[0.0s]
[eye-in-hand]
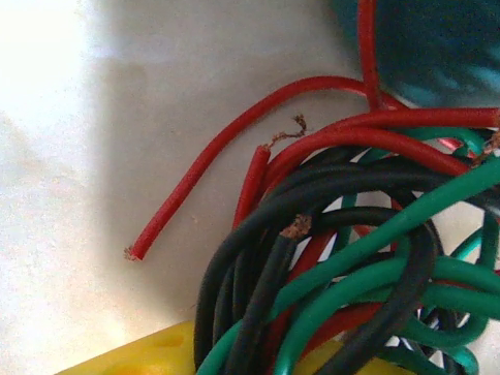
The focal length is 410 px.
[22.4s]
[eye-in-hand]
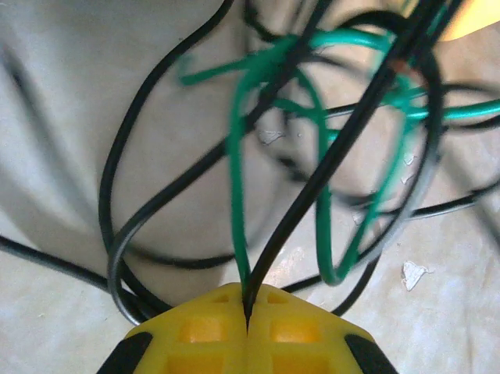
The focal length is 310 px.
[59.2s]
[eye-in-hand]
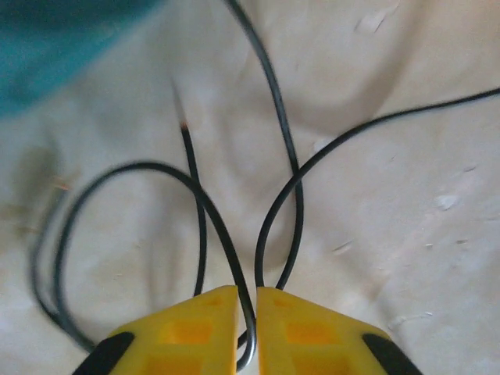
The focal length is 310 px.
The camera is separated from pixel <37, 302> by 5in.
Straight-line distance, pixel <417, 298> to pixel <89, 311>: 6in.
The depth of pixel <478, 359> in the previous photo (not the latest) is 6in.
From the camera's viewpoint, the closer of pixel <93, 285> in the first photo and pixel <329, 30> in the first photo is pixel <93, 285> in the first photo.
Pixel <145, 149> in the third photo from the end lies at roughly 4in from the camera.
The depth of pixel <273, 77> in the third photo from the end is 4in.
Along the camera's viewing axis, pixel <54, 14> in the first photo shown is 4in out.
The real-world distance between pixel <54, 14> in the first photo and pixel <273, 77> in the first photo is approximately 2in.
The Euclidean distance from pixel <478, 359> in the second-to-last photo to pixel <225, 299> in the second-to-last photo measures 6in.
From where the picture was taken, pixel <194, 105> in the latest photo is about 5in away.
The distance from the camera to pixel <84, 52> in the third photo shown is 4in.
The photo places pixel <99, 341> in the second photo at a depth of 3in.
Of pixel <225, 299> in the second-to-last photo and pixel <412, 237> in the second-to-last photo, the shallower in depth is pixel <225, 299> in the second-to-last photo.
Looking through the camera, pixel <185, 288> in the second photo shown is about 4in away.
